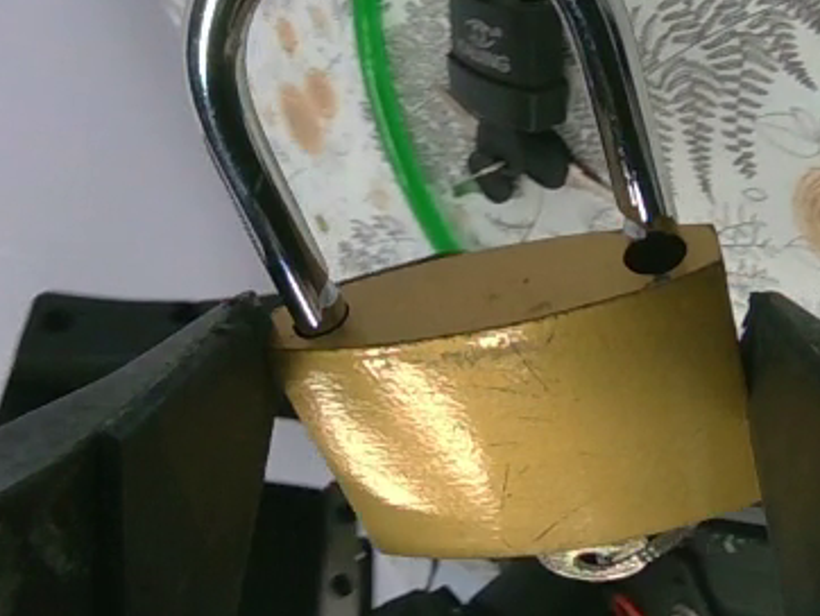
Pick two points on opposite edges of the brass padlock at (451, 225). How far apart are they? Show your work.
Real size ≈ 5.4 cm
Opposite edges: (275, 280), (656, 163)
Size in the image = sqrt((656 - 275)^2 + (280 - 163)^2) = 399 px
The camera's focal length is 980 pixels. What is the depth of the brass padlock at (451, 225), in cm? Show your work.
Distance from the camera = focal length * real size / size in the image = 980 * 5.4 / 399 = 13.3 cm
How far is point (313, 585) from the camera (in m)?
0.253
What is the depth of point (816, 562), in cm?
11.2
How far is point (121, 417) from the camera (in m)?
0.095
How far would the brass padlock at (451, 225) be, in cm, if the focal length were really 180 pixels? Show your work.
Distance from the camera = focal length * real size / size in the image = 180 * 5.4 / 399 = 2.4 cm
